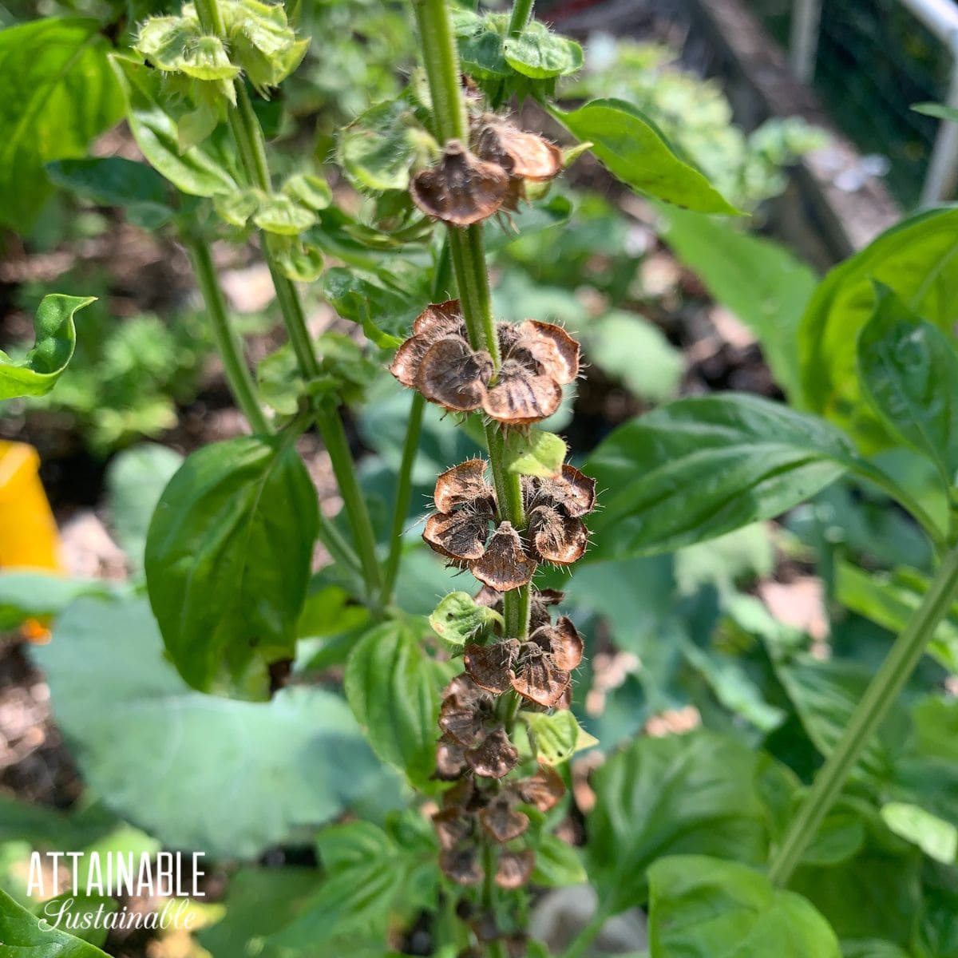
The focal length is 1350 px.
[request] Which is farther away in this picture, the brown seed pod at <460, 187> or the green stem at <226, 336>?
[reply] The green stem is further away.
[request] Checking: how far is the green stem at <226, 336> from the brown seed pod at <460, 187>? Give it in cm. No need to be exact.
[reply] 6cm
